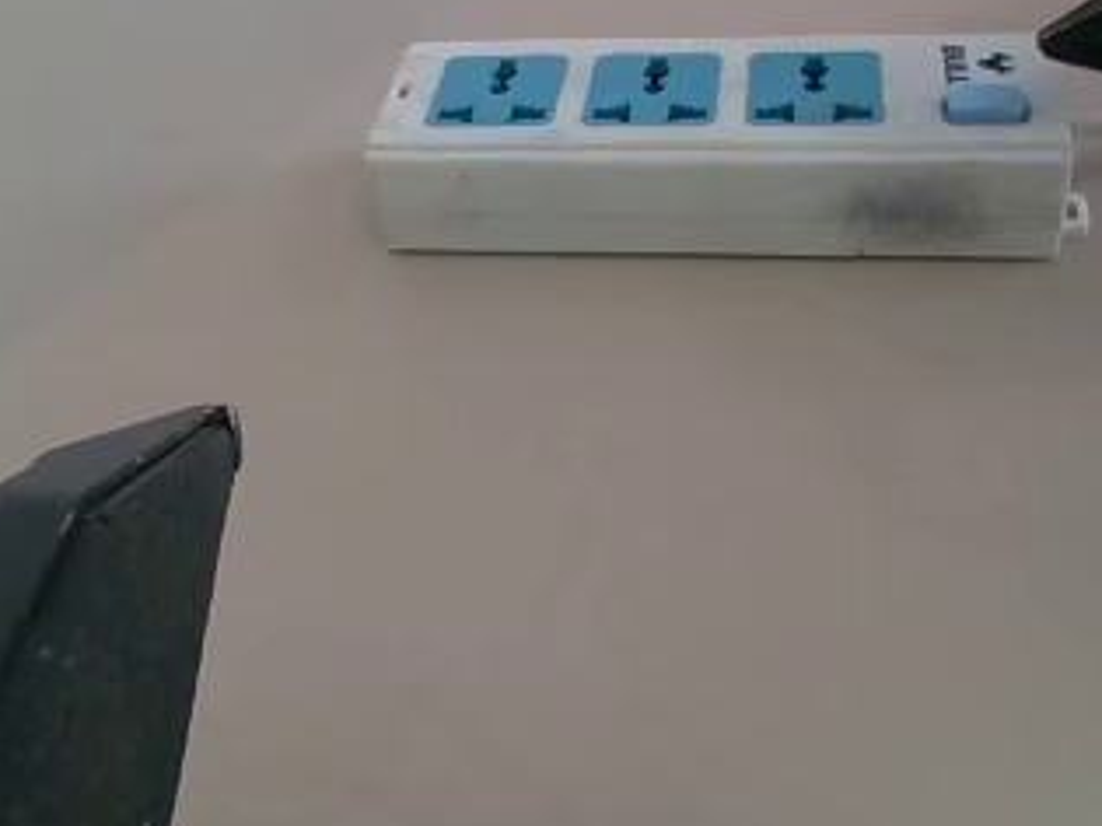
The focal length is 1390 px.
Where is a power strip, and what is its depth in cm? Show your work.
Location: (711, 145)
Edges: (365, 147), (1072, 147)
Span in pixels = 1072 - 365 = 707 px
Real span ≈ 17.2 cm
Depth = focal length · real span / span in pixels = 1390 · 17.2 / 707 = 33.8 cm
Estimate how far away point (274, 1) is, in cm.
48.6
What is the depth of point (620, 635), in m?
0.276
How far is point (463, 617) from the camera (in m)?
0.282
